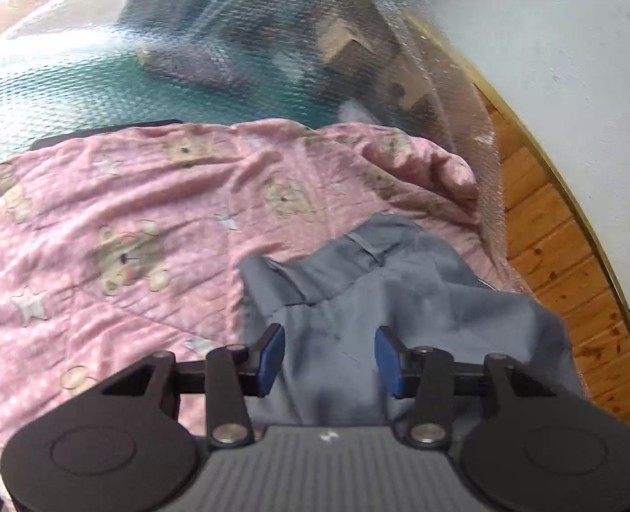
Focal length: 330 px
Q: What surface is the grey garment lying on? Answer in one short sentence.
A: It is lying on a soft pink quilted blanket with a teddy-bear and star pattern.
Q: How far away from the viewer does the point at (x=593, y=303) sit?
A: 0.524 m.
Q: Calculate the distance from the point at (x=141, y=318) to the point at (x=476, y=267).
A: 0.544 m.
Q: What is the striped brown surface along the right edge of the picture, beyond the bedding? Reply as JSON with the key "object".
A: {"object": "wooden planks"}
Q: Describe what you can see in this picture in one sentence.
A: My two open gripper fingers are in front of a grey piece of clothing on a pink teddy-bear quilt, with clear bubble-textured plastic behind it and wooden planks and a pale wall to the right.
